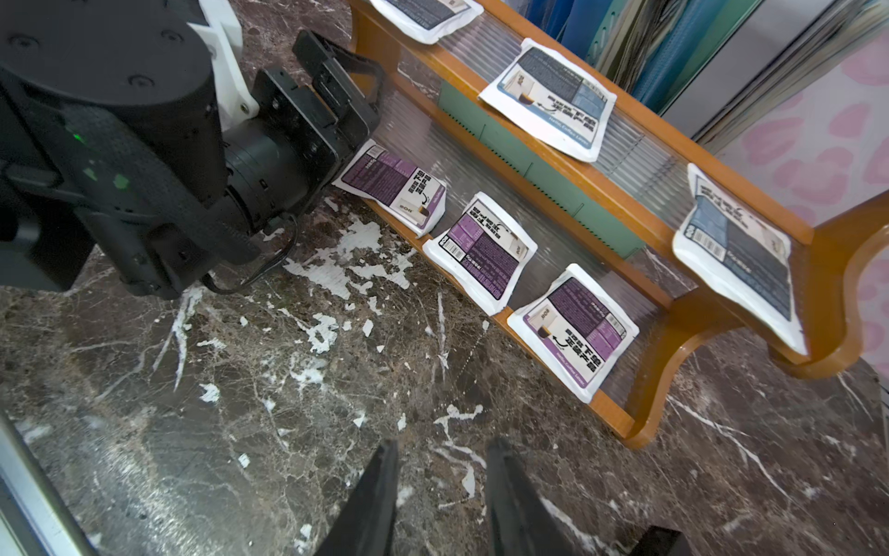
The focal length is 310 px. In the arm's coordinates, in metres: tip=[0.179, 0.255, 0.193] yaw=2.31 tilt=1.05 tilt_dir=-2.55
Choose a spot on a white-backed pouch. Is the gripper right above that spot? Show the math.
White-backed pouch: pixel (486, 248)
Going straight down, the gripper lands at: (387, 477)
Offset right in the picture ≈ 0.080 m
Offset up in the picture ≈ 0.191 m
Picture right, in the arm's axes = (cos(yaw), sin(yaw)) = (cos(2.31), sin(2.31)) = (-0.674, 0.739)
Picture up, in the arm's axes = (-sin(yaw), cos(yaw)) = (-0.739, -0.674)
Move = offset right * picture right + offset up * picture up = 0.080 * (-0.674, 0.739) + 0.191 * (-0.739, -0.674) = (-0.195, -0.070) m
Target = tip + move = (0.179, 0.255) + (-0.195, -0.070) = (-0.016, 0.185) m
Length of the move = sqrt((-0.195)^2 + (-0.070)^2) = 0.207 m
Lined up (within 0.02 m)? 0.207 >= 0.02, so no
